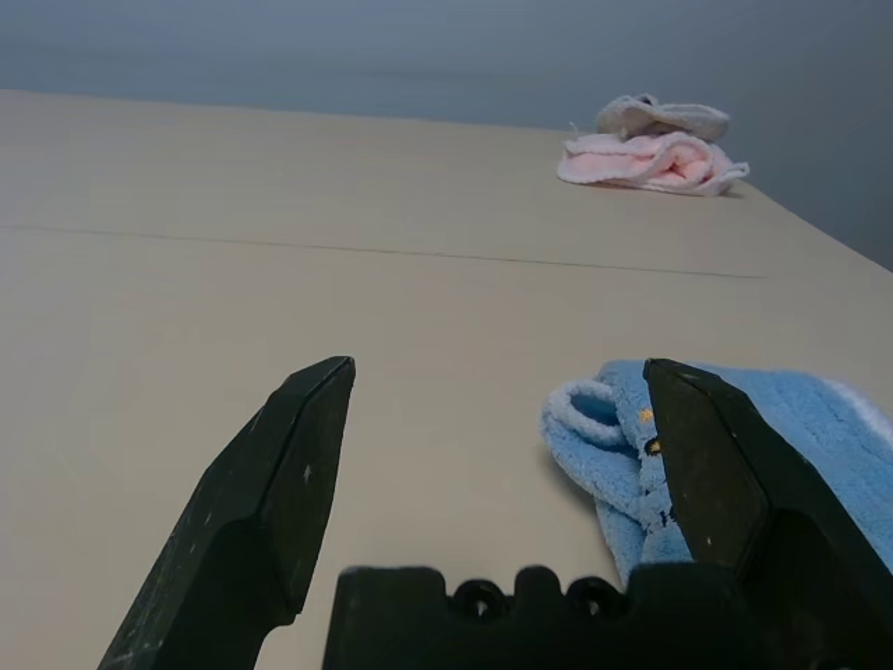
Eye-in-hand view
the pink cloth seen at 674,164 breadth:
6.2 cm
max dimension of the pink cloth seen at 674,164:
21.1 cm
